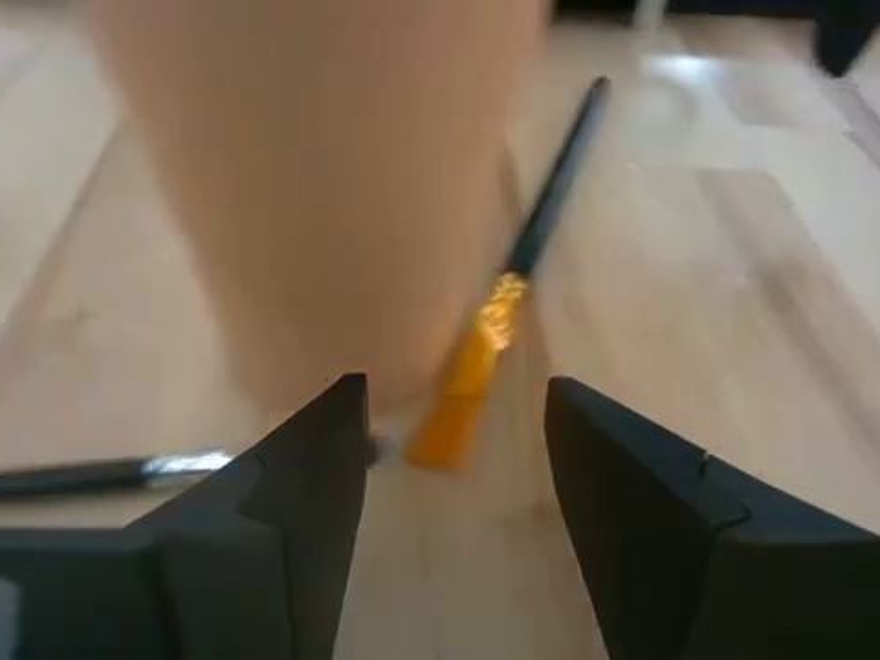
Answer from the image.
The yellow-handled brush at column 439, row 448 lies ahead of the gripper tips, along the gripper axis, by 1.8 cm.
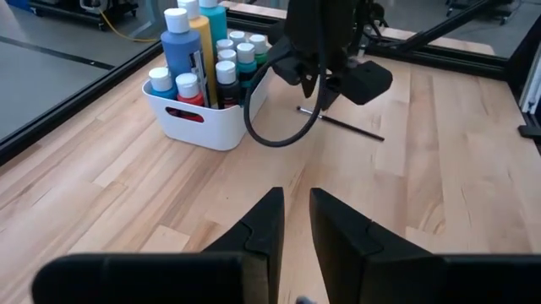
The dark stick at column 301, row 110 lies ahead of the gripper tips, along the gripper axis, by 38.5 cm.
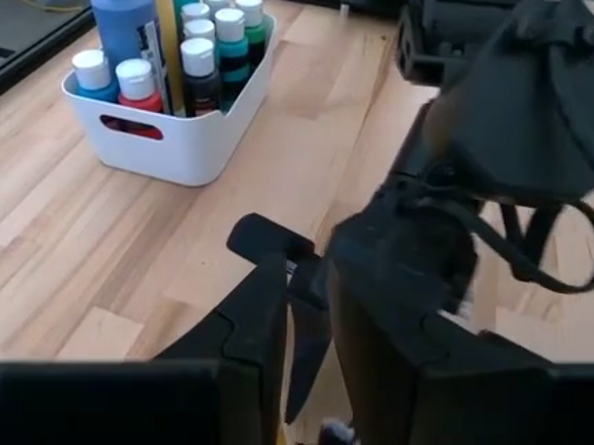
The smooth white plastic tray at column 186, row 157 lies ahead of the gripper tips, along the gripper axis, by 26.7 cm.
